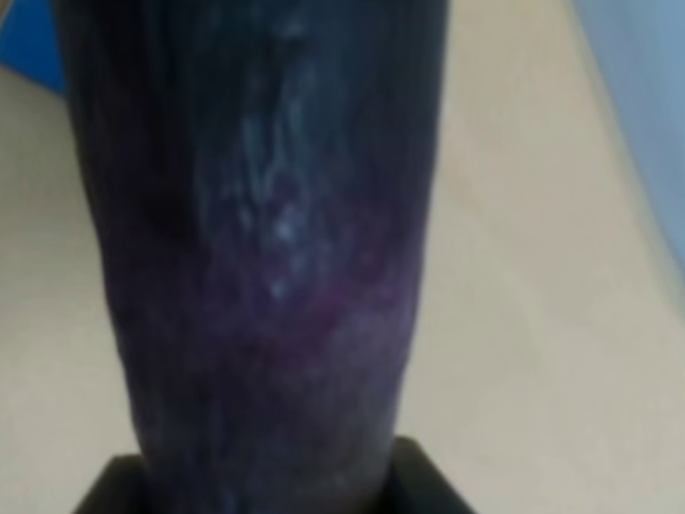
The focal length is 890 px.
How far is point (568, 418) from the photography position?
0.353m

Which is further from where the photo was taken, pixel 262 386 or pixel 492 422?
pixel 492 422

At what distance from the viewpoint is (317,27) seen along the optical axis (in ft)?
0.218

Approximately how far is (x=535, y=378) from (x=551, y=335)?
0.020 meters

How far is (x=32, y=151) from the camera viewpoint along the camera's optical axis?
0.253m

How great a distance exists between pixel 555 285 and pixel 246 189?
0.997 ft

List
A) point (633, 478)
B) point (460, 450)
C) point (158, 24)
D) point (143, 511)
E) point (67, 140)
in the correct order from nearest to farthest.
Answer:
point (158, 24) < point (143, 511) < point (67, 140) < point (460, 450) < point (633, 478)

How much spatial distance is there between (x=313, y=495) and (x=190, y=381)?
0.019m

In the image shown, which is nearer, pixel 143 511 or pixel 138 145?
pixel 138 145

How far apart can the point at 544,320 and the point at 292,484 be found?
10.96 inches

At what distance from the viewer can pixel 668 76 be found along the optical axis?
36.0 cm

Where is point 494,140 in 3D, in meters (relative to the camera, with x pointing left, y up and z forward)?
(-0.059, 0.045, 0.354)

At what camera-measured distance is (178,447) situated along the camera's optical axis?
0.088 meters

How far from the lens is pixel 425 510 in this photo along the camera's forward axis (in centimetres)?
9.2

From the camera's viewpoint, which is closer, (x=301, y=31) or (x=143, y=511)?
(x=301, y=31)

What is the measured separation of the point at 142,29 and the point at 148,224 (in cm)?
1.7

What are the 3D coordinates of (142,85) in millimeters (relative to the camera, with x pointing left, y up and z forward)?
(15, 13, 68)

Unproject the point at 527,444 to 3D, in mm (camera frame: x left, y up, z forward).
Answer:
(-70, -71, 340)

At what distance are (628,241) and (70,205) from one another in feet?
0.780

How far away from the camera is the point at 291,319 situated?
7.8cm

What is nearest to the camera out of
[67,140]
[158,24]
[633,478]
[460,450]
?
[158,24]

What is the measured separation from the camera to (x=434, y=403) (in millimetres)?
318

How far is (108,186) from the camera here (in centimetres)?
7.6
